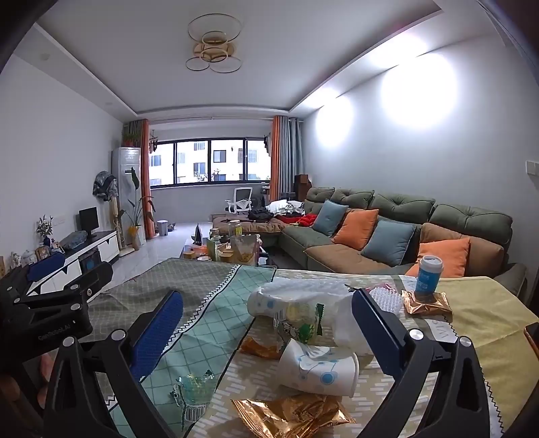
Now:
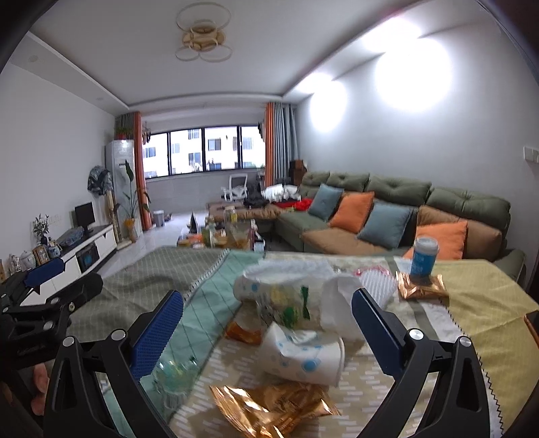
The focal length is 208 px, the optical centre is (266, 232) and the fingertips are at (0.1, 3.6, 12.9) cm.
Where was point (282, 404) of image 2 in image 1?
[300, 414]
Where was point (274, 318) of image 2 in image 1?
[290, 334]
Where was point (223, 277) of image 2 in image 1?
[234, 292]
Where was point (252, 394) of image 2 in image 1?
[270, 406]
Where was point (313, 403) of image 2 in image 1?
[330, 413]
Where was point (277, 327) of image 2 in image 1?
[295, 343]
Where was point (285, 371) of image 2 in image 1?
[303, 384]
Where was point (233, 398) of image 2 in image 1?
[254, 410]
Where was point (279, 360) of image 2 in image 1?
[299, 374]
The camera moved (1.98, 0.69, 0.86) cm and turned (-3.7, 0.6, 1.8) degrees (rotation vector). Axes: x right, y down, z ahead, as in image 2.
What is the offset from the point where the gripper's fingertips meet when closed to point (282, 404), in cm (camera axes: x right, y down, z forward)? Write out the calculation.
In image 1: (300, 414)
Lens distortion: too large to triangulate
Depth by eye ≈ 12.8 cm
Right of the camera ≈ 1.4 cm
Down from the camera ≈ 14.3 cm
Offset = (right, down, depth) − fingertips = (1.4, 14.3, 12.8) − (0.1, 3.6, 12.9) = (1.3, 10.7, -0.1) cm
Between the fingers? no
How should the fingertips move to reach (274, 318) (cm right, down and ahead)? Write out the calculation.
In image 1: (290, 334)
Lens distortion: too large to triangulate
Depth by eye ≈ 22.0 cm
Right of the camera ≈ 0.9 cm
Down from the camera ≈ 9.8 cm
Offset = (right, down, depth) − fingertips = (0.9, 9.8, 22.0) − (0.1, 3.6, 12.9) = (0.8, 6.2, 9.1) cm
Between the fingers? no
